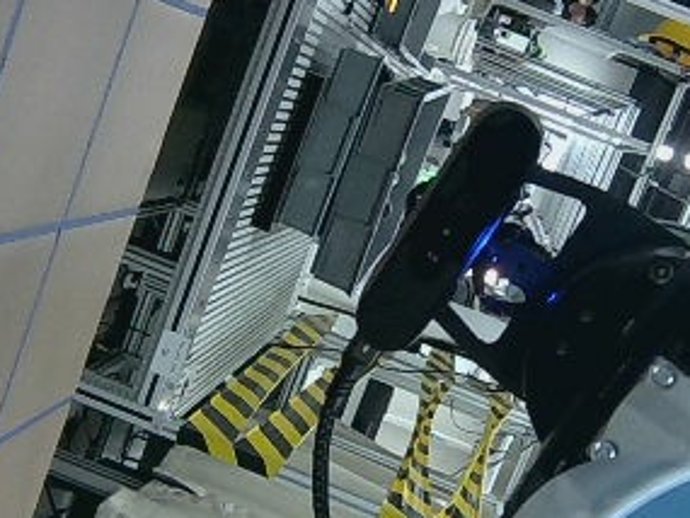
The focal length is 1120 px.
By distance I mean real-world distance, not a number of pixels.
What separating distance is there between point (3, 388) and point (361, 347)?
852 millimetres

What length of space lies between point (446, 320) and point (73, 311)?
38.47 inches

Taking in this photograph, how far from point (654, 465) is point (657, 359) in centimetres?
9.4

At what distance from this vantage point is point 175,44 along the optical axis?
4.049 feet

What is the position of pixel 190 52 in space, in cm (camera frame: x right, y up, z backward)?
(-17.4, 23.3, -129.2)

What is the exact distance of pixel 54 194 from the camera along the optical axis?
1062mm

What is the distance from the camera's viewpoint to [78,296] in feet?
4.13

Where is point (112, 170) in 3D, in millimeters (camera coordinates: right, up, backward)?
(-243, 92, -1199)

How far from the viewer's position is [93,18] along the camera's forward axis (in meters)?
0.99

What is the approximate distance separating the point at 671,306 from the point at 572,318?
0.05 meters

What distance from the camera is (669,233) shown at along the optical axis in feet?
1.09

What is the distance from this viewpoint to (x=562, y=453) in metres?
0.29

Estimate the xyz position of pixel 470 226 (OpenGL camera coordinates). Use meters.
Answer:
(0.038, 0.010, -0.338)

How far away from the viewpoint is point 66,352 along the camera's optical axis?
4.241 feet

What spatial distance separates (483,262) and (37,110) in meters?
0.69

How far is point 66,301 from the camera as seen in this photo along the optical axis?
1220 mm

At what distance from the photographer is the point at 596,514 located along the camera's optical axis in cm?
16.7
